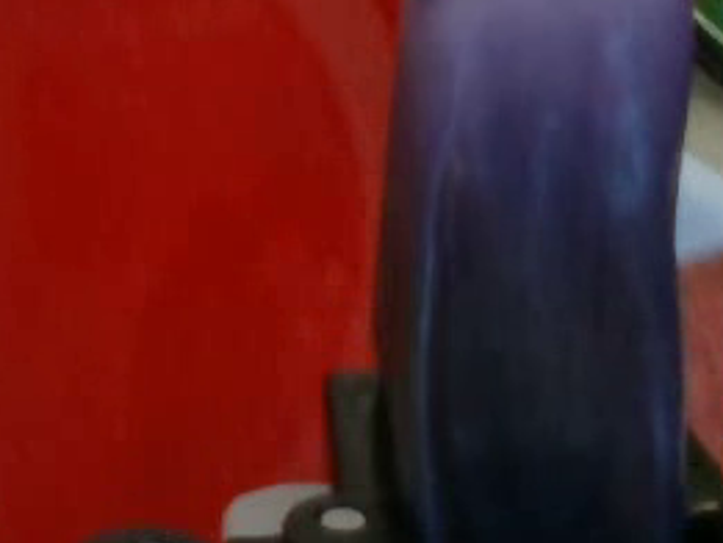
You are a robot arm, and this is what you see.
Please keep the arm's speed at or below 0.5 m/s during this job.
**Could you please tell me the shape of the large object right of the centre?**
Long with rounded sides

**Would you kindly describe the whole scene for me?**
A large, glossy, dark purple object that looks like an eggplant stands upright in a blurry close-up. A bright red surface fills the left side, and dark and pale grey parts, probably of the gripper, show along the bottom. Bits of green, white and red are visible at the right edge.

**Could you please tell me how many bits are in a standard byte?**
Eight bits

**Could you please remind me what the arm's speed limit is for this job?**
The arm's speed limit is 0.5 m/s.

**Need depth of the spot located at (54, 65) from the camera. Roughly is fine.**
368 mm.

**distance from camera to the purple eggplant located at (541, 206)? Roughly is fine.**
142 mm.

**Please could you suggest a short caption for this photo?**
Glossy purple eggplant-like object beside red

